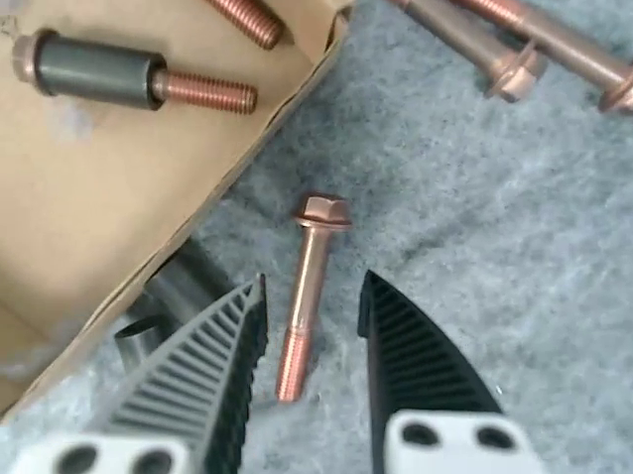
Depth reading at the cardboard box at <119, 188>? Depth: 15.5 cm.
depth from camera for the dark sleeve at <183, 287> The dark sleeve at <183, 287> sits about 14.6 cm away.
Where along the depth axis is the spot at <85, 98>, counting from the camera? It's roughly 14.3 cm from the lens.
